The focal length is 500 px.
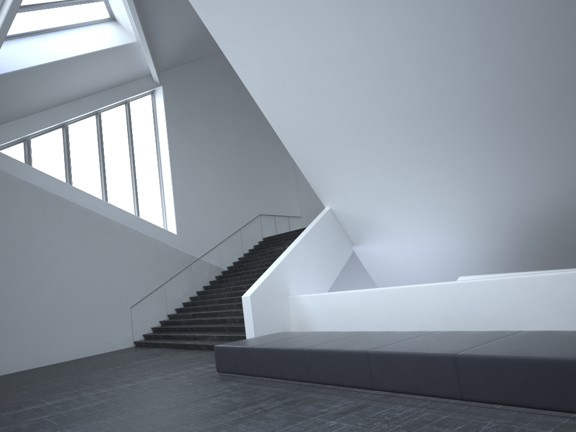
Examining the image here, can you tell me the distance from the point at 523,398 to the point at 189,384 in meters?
5.47

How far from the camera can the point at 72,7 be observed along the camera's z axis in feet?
47.0

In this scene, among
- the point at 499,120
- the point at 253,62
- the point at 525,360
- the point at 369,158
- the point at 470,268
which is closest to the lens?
the point at 525,360

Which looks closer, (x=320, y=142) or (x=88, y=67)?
(x=320, y=142)

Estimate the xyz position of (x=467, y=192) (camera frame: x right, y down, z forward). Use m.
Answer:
(4.25, -0.57, 11.79)

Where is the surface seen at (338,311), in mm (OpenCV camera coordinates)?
(1155, 2188, 11447)

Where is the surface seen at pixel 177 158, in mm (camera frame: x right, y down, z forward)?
(-4293, -2218, 19376)

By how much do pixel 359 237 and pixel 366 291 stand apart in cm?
664

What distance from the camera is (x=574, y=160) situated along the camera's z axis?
9228 mm

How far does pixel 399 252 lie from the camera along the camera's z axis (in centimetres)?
1655

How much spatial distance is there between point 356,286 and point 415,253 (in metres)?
7.15

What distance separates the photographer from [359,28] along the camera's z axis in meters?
9.40

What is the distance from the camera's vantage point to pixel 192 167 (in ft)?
65.5

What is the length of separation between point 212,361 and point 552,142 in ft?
26.1

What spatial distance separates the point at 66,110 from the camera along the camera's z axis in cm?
1580

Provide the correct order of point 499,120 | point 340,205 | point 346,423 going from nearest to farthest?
1. point 346,423
2. point 499,120
3. point 340,205

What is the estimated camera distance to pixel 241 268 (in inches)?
752

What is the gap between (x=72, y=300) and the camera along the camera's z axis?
1484 cm

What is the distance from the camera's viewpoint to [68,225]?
15155 mm

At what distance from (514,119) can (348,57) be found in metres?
3.43

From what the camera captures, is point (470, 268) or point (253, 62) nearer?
point (253, 62)

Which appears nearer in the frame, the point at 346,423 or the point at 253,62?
the point at 346,423

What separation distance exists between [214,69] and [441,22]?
50.6 feet
